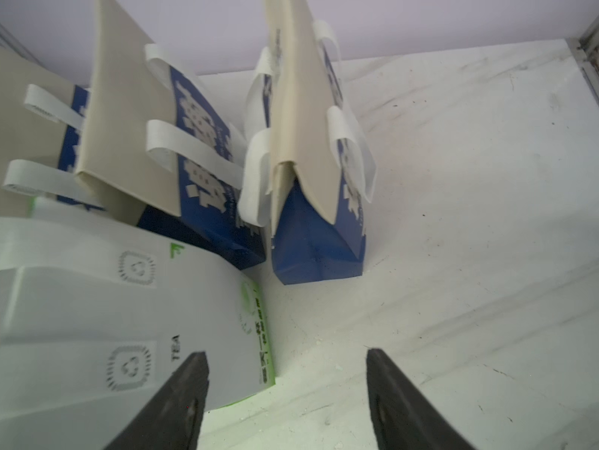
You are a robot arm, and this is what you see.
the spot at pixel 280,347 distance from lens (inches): 13.4
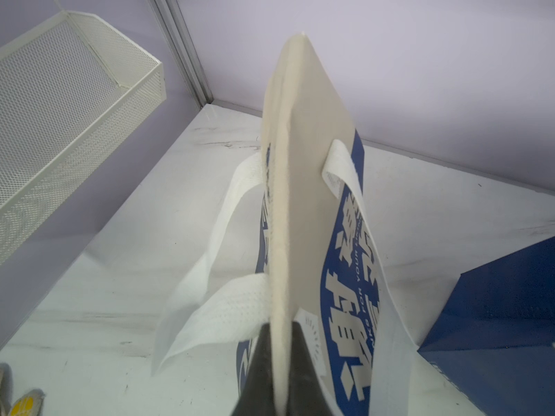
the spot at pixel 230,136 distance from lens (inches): 18.4
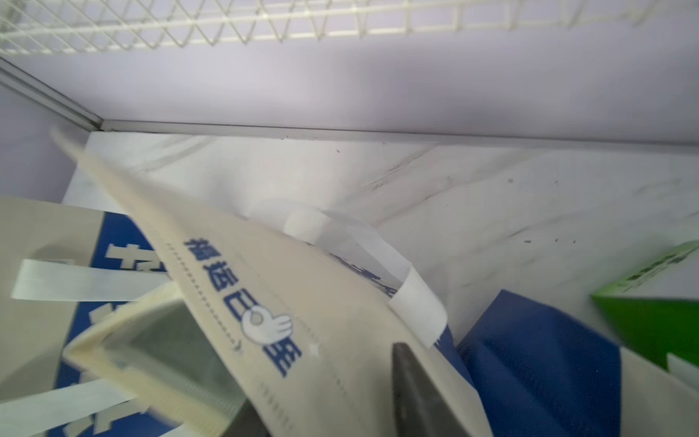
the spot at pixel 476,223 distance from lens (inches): 13.9
